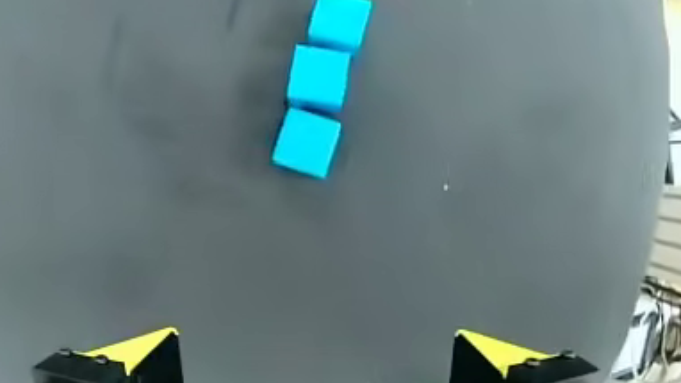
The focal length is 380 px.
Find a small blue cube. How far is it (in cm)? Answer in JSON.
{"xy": [307, 138], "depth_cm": 20.1}
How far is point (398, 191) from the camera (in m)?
0.230
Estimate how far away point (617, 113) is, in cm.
22.4
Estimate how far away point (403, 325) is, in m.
0.237
